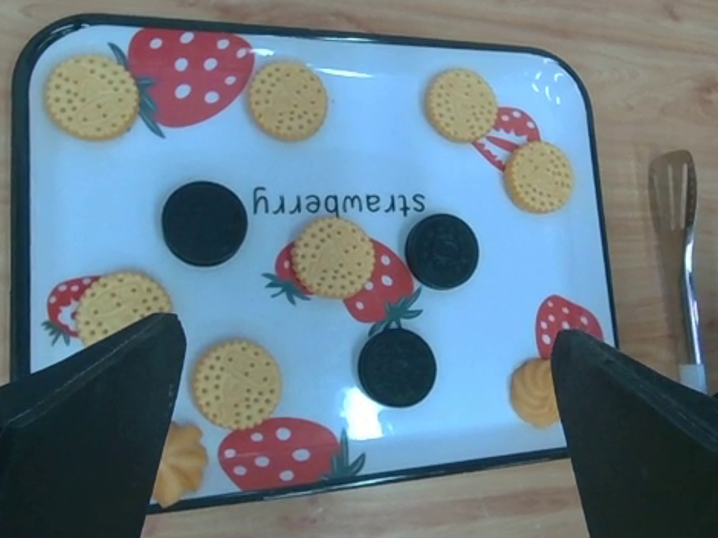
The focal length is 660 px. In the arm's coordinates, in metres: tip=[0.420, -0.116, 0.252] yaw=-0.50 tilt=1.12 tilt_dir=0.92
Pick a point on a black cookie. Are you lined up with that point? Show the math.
Black cookie: pixel (202, 219)
Going straight down, the gripper lands at: (244, 372)
Offset right in the image: about -0.028 m
Offset up in the image: about 0.083 m
Image right, in the arm's axes = (cos(yaw), sin(yaw)) = (cos(-0.50), sin(-0.50)) = (0.878, -0.479)
Image up, in the arm's axes = (-sin(yaw), cos(yaw)) = (0.479, 0.878)
Move = offset right * image right + offset up * image up = -0.028 * (0.878, -0.479) + 0.083 * (0.479, 0.878) = (0.015, 0.086) m
Target = tip + move = (0.420, -0.116) + (0.015, 0.086) = (0.435, -0.030) m
Length of the move = sqrt(0.015^2 + 0.086^2) = 0.087 m
Lined up (within 0.02 m)? 0.087 >= 0.02, so no
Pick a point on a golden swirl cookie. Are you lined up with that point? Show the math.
Golden swirl cookie: pixel (530, 379)
Going straight down, the gripper lands at: (244, 372)
Offset right in the image: about 0.177 m
Offset up in the image: about 0.001 m
Image right, in the arm's axes = (cos(yaw), sin(yaw)) = (cos(-0.50), sin(-0.50)) = (0.878, -0.479)
Image up, in the arm's axes = (-sin(yaw), cos(yaw)) = (0.479, 0.878)
Move = offset right * image right + offset up * image up = 0.177 * (0.878, -0.479) + 0.001 * (0.479, 0.878) = (0.156, -0.084) m
Target = tip + move = (0.420, -0.116) + (0.156, -0.084) = (0.576, -0.200) m
Length of the move = sqrt(0.156^2 + (-0.084)^2) = 0.177 m
Lined up (within 0.02 m)? 0.177 >= 0.02, so no
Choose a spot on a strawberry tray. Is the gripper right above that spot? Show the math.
Strawberry tray: pixel (378, 173)
Going straight down, the gripper lands at: (244, 372)
Offset right in the image: about 0.075 m
Offset up in the image: about 0.123 m
Image right, in the arm's axes = (cos(yaw), sin(yaw)) = (cos(-0.50), sin(-0.50)) = (0.878, -0.479)
Image up, in the arm's axes = (-sin(yaw), cos(yaw)) = (0.479, 0.878)
Move = offset right * image right + offset up * image up = 0.075 * (0.878, -0.479) + 0.123 * (0.479, 0.878) = (0.125, 0.072) m
Target = tip + move = (0.420, -0.116) + (0.125, 0.072) = (0.545, -0.044) m
Length of the move = sqrt(0.125^2 + 0.072^2) = 0.144 m
Lined up (within 0.02 m)? 0.144 >= 0.02, so no
